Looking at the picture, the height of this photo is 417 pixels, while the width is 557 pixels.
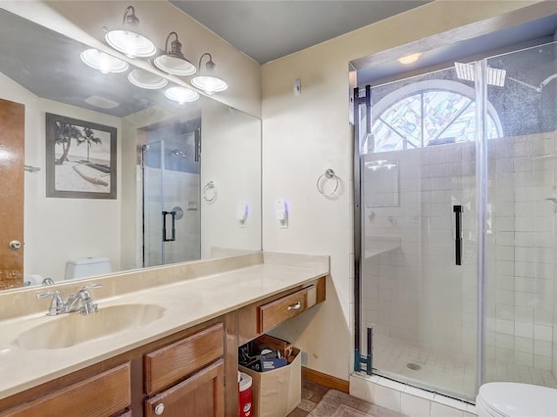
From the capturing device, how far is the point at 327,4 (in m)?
1.71

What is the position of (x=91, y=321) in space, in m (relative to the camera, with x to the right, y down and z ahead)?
(-0.76, 0.46, 1.19)

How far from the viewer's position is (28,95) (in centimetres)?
124

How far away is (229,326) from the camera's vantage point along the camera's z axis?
1.27m

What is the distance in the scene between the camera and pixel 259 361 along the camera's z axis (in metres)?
1.73

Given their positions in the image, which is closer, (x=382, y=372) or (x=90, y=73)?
(x=90, y=73)

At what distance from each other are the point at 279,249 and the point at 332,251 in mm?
433

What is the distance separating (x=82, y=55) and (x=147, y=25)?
0.40 metres

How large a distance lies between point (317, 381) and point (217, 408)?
1.08 meters

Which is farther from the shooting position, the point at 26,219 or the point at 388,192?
the point at 388,192

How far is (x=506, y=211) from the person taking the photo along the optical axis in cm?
205

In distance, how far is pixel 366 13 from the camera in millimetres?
1793

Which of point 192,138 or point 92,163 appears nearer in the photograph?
point 92,163

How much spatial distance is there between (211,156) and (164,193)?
474 millimetres

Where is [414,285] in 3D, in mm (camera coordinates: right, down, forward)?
(1088, 617, 2383)

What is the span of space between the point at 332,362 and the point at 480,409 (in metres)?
0.96

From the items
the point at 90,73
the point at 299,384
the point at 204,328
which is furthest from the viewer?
the point at 299,384

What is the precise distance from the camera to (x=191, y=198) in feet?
6.44

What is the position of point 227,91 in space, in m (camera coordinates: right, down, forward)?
(-0.37, -0.84, 2.11)

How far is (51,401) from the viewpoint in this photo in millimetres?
733

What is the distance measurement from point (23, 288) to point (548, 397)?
2.16 m

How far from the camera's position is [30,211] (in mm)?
1238

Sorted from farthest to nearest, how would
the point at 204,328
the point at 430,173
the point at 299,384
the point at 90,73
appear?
the point at 430,173, the point at 299,384, the point at 90,73, the point at 204,328
